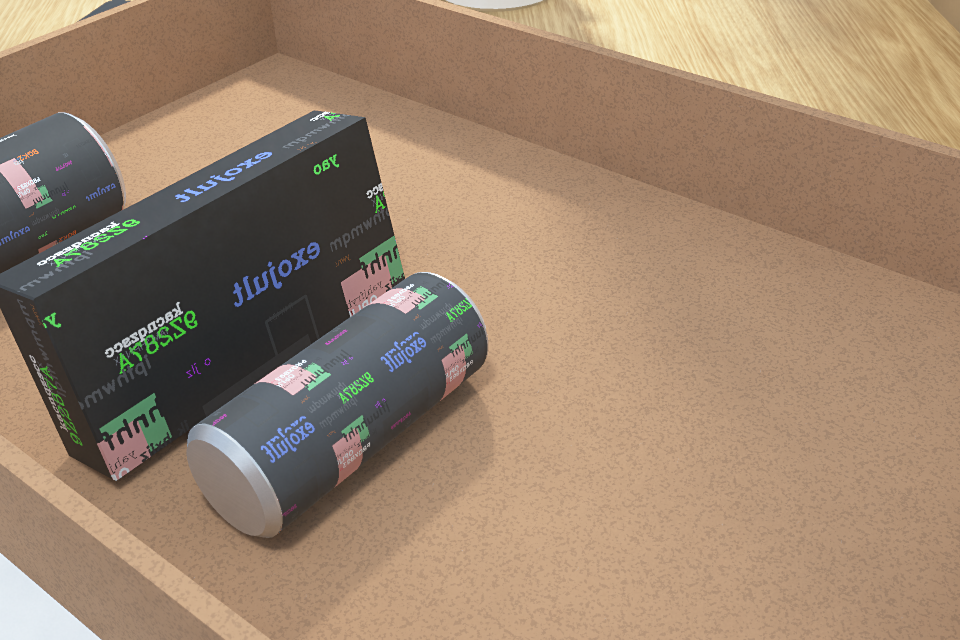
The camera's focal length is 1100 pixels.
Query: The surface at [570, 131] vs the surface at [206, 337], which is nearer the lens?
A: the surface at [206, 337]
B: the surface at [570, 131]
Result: A
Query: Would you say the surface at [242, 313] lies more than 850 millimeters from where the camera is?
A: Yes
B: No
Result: B
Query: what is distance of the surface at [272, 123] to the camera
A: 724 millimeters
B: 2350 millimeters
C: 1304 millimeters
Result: A
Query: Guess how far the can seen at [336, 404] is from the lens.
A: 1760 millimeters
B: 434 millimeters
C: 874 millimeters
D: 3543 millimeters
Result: B
